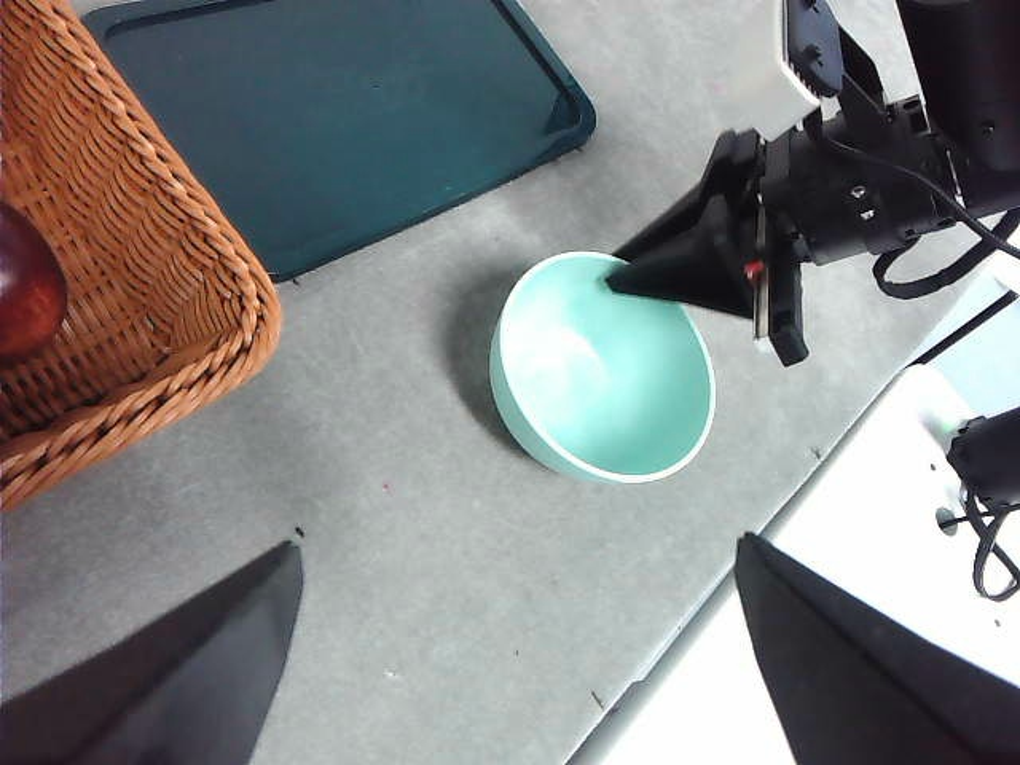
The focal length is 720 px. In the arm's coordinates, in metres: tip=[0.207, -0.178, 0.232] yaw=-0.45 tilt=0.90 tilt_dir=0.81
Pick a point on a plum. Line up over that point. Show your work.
Plum: at (24, 279)
Going straight down, the gripper lands at: (335, 682)
Error right in the picture ≈ -0.129 m
Error up in the picture ≈ 0.115 m
Picture right, in the arm's axes = (cos(yaw), sin(yaw)) = (cos(-0.45), sin(-0.45)) = (0.900, -0.435)
Picture up, in the arm's axes = (-sin(yaw), cos(yaw)) = (0.435, 0.900)
Move = error right · picture right + error up · picture up = -0.129 · (0.900, -0.435) + 0.115 · (0.435, 0.900) = (-0.066, 0.160) m
Target = tip + move = (0.207, -0.178) + (-0.066, 0.160) = (0.141, -0.018) m
Distance to move = √((-0.066)² + 0.160²) = 0.173 m
Lined up already (within 0.02 m)? 0.173 ≥ 0.02, so no
